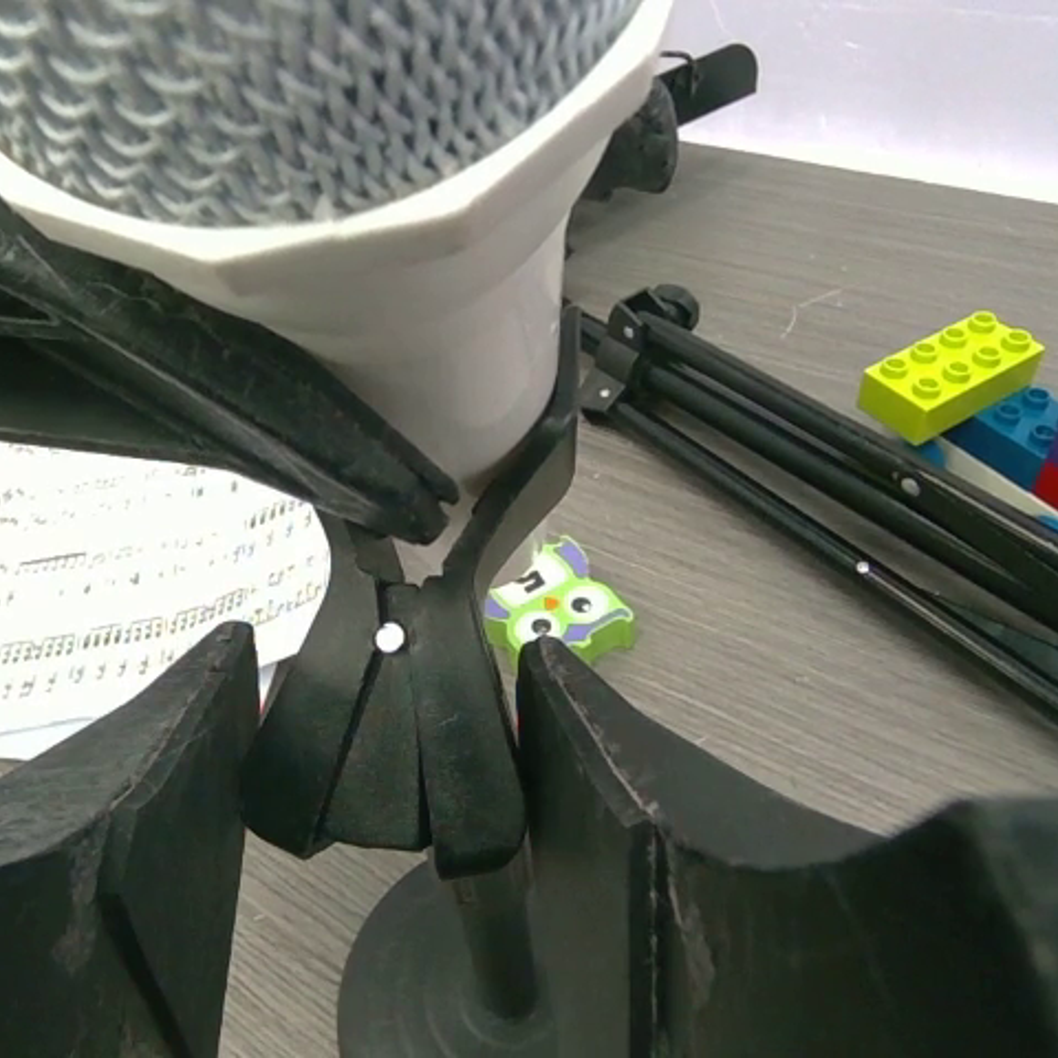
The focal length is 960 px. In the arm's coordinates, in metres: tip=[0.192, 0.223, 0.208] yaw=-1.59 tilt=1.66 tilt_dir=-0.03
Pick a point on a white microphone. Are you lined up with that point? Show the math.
White microphone: at (325, 155)
Where the gripper would land if it went straight down: (388, 656)
Error right in the image: about 0.012 m, ignoring height (the point only appears left of the landing spot because of the viewpoint)
Error up in the image: about -0.034 m, ignoring height (the point only appears above the landing spot because of the viewpoint)
Image right, in the arm's axes = (cos(yaw), sin(yaw)) = (cos(-1.59), sin(-1.59)) = (-0.019, -1.000)
Image up, in the arm's axes = (-sin(yaw), cos(yaw)) = (1.000, -0.019)
Move = error right * image right + error up * image up = 0.012 * (-0.019, -1.000) + (-0.034) * (1.000, -0.019) = (-0.034, -0.011) m
Goal = tip + move = (0.192, 0.223) + (-0.034, -0.011) = (0.158, 0.212) m
Distance to move = sqrt((-0.034)^2 + (-0.011)^2) = 0.036 m
Lined up (within 0.02 m)? 0.036 >= 0.02, so no
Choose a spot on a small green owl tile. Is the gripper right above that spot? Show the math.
Small green owl tile: at (558, 605)
Where the gripper would land if it went straight down: (388, 656)
Error right in the image: about 0.038 m
Error up in the image: about 0.159 m
Image right, in the arm's axes = (cos(yaw), sin(yaw)) = (cos(-1.59), sin(-1.59)) = (-0.019, -1.000)
Image up, in the arm's axes = (-sin(yaw), cos(yaw)) = (1.000, -0.019)
Move = error right * image right + error up * image up = 0.038 * (-0.019, -1.000) + 0.159 * (1.000, -0.019) = (0.158, -0.041) m
Goal = tip + move = (0.192, 0.223) + (0.158, -0.041) = (0.350, 0.182) m
Distance to move = sqrt(0.158^2 + (-0.041)^2) = 0.163 m
Lined up (within 0.02 m)? 0.163 >= 0.02, so no
